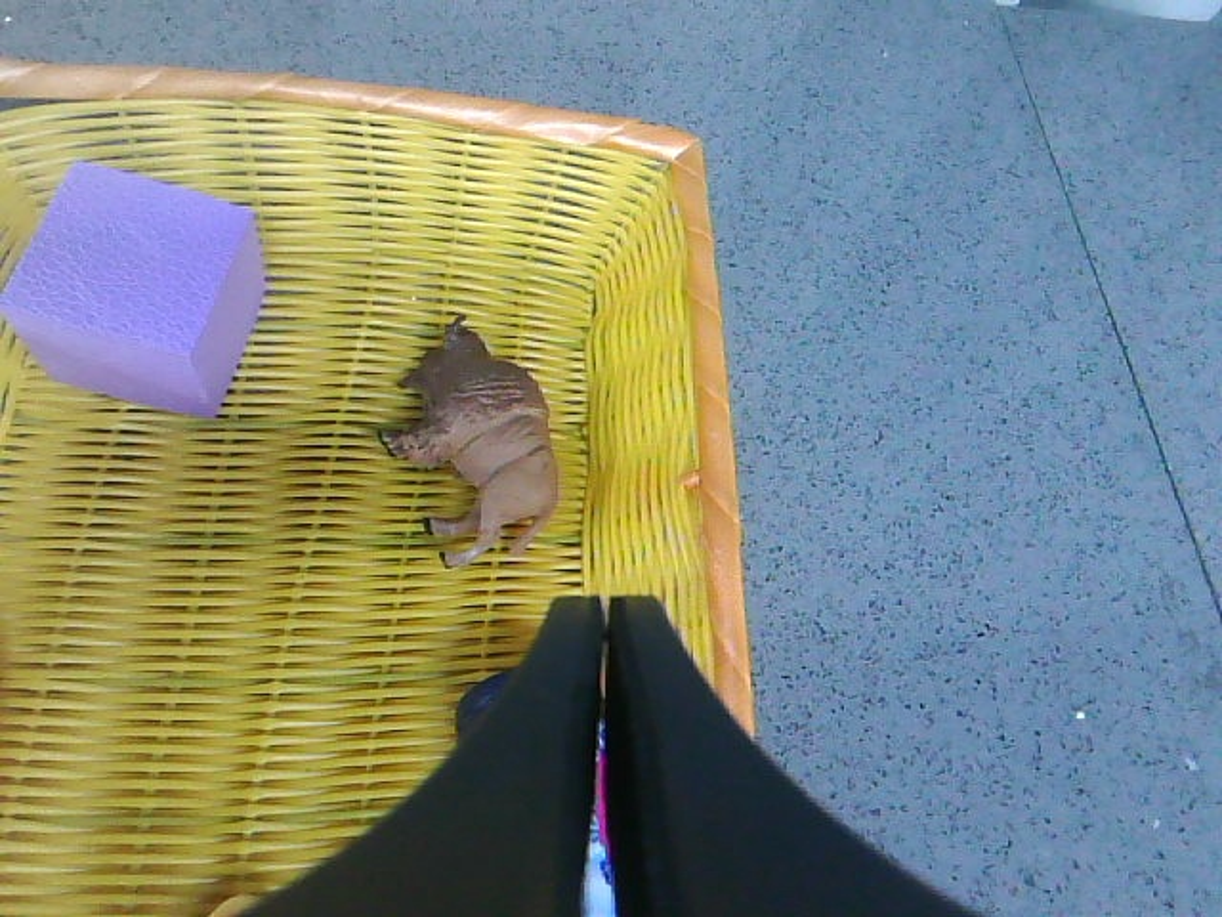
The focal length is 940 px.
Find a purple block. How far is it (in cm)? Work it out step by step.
Pixel: (134, 295)
Edges: (101, 393), (166, 183)
Apparent size = √((166 − 101)² + (393 − 183)²) = 220 px
True size ≈ 7.9 cm
Depth = focal length × true size ÷ apparent size = 940 × 7.9 ÷ 220 = 33.8 cm
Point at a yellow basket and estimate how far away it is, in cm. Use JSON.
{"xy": [243, 644], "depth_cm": 32.8}
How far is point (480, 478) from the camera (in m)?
0.349
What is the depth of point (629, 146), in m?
0.382
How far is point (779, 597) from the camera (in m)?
0.373
